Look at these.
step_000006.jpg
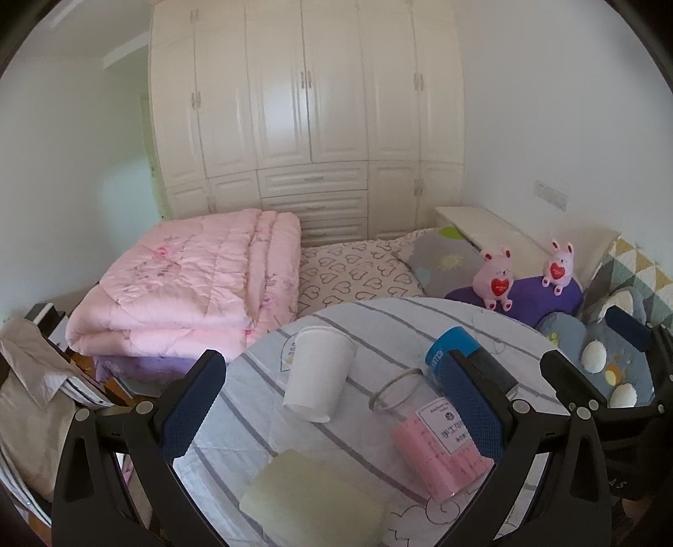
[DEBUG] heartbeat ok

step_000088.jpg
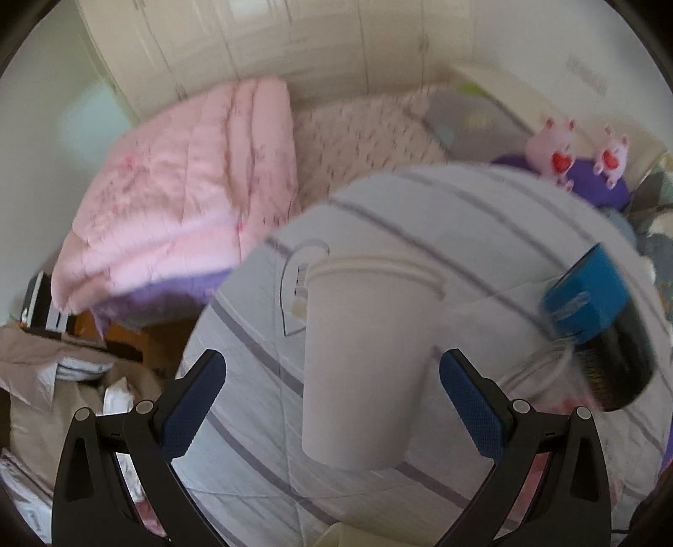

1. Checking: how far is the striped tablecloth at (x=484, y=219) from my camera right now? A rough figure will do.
~189 mm.
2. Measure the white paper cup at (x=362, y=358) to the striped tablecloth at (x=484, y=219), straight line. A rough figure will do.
~166 mm.
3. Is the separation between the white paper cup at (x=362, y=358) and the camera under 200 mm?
Yes.
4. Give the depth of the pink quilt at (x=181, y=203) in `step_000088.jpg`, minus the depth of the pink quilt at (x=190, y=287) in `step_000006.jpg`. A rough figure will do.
-259 mm.
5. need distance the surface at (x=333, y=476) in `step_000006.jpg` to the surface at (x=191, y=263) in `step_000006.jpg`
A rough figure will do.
~981 mm.
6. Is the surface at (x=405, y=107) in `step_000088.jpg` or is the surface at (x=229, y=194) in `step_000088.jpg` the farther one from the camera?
The surface at (x=405, y=107) in `step_000088.jpg`.
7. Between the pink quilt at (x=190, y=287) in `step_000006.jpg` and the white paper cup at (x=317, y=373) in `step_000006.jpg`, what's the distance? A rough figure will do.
~726 mm.
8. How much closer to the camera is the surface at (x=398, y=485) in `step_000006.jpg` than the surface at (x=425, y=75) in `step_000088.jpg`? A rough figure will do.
1124 mm.
